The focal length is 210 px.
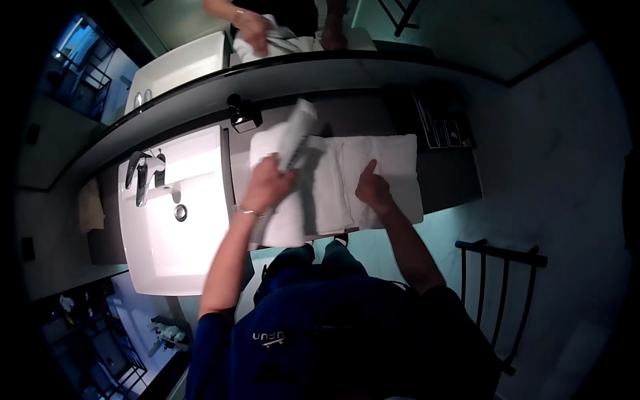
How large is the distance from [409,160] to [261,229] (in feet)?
1.36

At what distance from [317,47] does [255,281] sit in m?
0.80

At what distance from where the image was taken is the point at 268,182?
32.9 cm

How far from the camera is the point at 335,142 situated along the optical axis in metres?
0.55

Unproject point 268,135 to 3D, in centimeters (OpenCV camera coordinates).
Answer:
(-12.4, -14.3, 41.3)

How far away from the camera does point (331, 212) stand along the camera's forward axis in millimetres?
538

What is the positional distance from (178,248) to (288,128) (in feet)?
2.00

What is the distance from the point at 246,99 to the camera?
0.49m

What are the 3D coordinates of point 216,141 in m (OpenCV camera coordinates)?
(-0.305, -0.169, 0.491)

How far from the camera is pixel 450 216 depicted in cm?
89.5

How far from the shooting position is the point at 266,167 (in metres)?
0.35

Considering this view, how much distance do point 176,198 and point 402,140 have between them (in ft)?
2.47

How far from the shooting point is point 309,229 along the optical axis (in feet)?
1.74

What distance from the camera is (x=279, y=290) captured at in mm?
289

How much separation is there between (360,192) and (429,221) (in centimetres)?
77.5

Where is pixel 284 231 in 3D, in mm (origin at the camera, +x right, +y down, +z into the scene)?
(-82, 58, 388)

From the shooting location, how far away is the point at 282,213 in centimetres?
37.7
